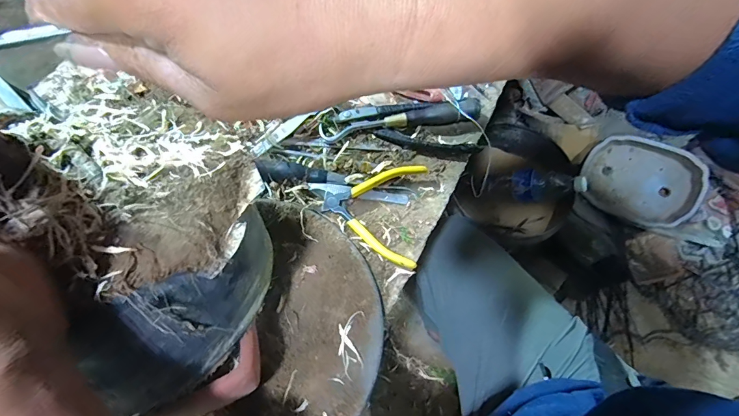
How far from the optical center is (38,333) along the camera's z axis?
15.7 cm

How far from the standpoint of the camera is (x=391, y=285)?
380 mm

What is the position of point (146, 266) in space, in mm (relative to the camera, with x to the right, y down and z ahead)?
(-115, 30, 199)

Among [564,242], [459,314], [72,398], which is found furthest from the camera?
[564,242]

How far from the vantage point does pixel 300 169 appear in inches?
15.97

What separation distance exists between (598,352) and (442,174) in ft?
1.017

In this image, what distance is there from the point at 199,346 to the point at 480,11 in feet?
0.798

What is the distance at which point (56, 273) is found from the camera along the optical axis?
18.8cm

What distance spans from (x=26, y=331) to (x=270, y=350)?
0.675 ft

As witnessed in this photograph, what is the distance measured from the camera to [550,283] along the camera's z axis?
2.900 feet

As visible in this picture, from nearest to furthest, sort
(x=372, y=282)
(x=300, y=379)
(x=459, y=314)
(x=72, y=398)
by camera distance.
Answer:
(x=72, y=398) < (x=300, y=379) < (x=372, y=282) < (x=459, y=314)

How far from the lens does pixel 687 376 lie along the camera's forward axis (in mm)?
957

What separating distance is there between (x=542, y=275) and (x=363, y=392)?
68.2 cm

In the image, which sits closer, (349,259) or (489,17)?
(489,17)

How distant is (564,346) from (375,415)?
2.027 feet

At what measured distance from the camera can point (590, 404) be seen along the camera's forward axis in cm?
40.5

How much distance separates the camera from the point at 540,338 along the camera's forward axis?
0.496m

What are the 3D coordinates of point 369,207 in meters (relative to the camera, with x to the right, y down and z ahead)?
(0.000, -0.001, 0.406)

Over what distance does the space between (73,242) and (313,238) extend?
0.665ft

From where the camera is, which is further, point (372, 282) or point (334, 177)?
point (334, 177)

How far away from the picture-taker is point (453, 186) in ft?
1.369

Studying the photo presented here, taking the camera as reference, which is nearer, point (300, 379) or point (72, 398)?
point (72, 398)

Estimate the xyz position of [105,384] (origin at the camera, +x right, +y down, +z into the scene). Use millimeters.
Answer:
(-156, 104, 228)
